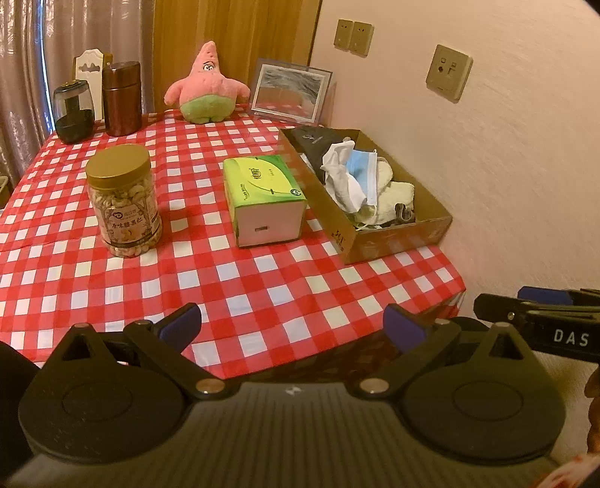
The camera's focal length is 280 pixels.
Of the two, the brown canister at (122, 98) and the brown cardboard box at (398, 235), the one nearest the camera is the brown cardboard box.
The distance between the lens and the gold-lidded nut jar at (124, 199) is 30.6 centimeters.
In this photo, of the blue face mask at (362, 169) and the red checked tablecloth at (244, 282), the more distant one is the blue face mask.
The white cloth at (341, 176) lies at roughly 43.2 centimeters from the camera.
Seen from the camera, the green tissue box at (264, 199) lies at a depth of 35.9 centimeters.
